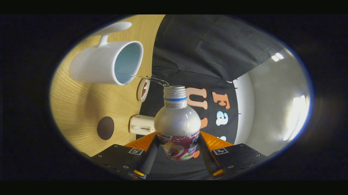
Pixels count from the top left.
- how far is it the dark round coaster at pixel (105, 127) to the silver bottle at pixel (177, 122)
- 0.233 m
- how far is it point (229, 111) to point (170, 101)
- 1.155 m
- how far is it point (164, 163) to point (212, 129)
- 0.692 m
